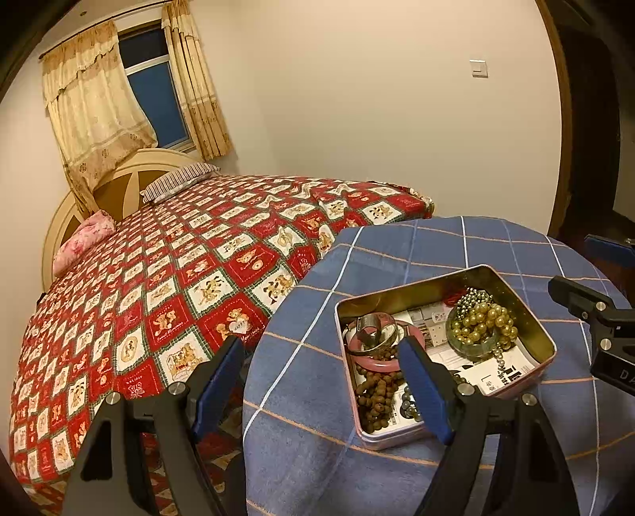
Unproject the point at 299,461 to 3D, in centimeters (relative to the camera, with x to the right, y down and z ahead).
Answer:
(-1.8, 16.0, 16.2)

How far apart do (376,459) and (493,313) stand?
0.176 metres

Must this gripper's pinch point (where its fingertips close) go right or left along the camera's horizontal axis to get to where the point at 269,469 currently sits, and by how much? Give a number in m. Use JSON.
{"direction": "left", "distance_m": 0.043}

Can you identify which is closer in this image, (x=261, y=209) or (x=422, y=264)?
(x=422, y=264)

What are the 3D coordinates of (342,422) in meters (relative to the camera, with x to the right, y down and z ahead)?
(0.020, 0.136, 0.192)

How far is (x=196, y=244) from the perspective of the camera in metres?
0.594

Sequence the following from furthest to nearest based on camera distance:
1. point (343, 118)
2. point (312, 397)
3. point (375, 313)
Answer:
point (343, 118)
point (375, 313)
point (312, 397)

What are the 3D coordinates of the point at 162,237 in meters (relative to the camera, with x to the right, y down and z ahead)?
(-0.589, -0.134, 0.771)

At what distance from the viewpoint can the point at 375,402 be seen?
0.599 feet

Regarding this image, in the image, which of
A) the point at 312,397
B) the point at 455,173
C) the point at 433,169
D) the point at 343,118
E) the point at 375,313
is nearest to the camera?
the point at 312,397

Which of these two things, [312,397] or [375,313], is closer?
[312,397]

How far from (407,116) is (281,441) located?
157.6 cm

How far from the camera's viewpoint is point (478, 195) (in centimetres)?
115.5

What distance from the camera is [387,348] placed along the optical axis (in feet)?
0.733

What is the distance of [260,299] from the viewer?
373mm

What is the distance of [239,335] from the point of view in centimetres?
32.9

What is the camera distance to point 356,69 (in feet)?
3.816

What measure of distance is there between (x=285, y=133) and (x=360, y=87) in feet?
3.177

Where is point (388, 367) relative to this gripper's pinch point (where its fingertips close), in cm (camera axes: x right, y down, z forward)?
(6.3, 5.2, 7.7)

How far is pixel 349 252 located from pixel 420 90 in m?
1.294

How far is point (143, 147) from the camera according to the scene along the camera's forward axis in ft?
4.692

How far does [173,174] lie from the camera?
1496mm

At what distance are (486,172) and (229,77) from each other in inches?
91.71

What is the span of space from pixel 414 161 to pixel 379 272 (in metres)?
1.312

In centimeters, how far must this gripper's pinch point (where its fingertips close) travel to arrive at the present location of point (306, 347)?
14.7

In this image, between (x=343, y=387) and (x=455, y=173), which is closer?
(x=343, y=387)

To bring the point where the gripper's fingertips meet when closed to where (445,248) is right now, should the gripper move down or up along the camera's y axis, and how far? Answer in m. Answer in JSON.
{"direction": "up", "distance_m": 0.076}
